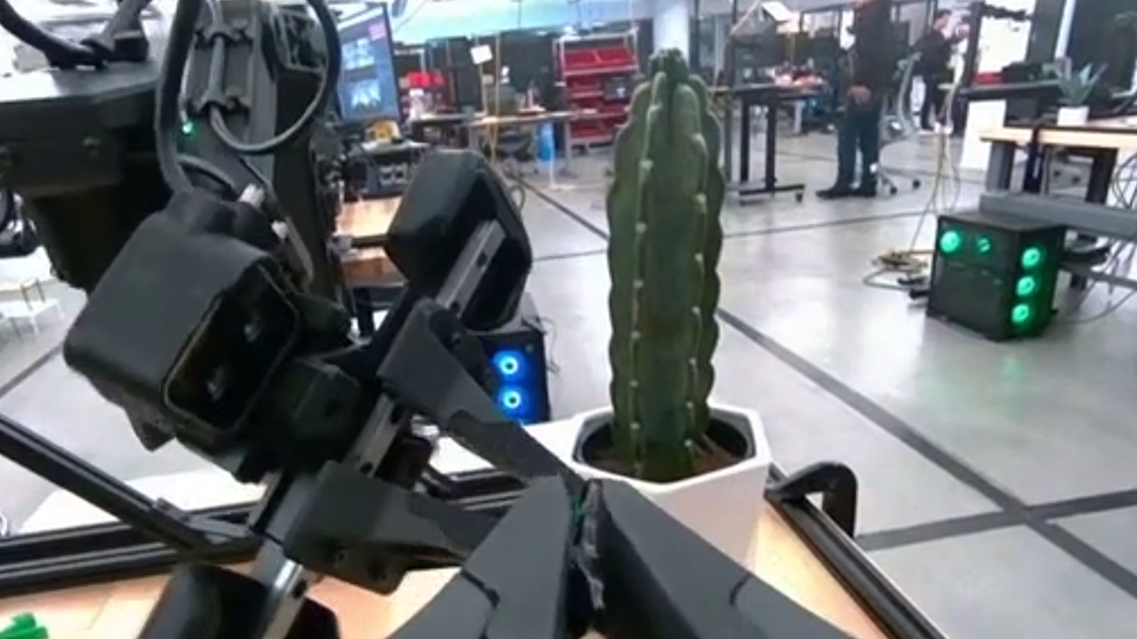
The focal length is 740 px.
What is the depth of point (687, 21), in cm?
533.6
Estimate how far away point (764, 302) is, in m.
4.079
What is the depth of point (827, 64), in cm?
539.5
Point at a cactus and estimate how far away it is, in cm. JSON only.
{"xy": [664, 196], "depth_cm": 40.2}
